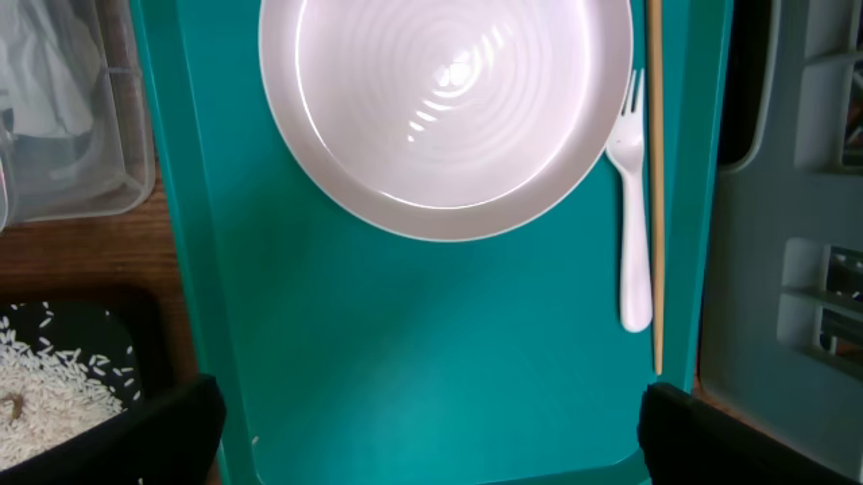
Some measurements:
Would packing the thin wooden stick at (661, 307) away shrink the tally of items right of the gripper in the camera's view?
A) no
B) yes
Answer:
B
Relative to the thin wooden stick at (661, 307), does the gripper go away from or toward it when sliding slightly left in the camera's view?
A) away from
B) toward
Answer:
A
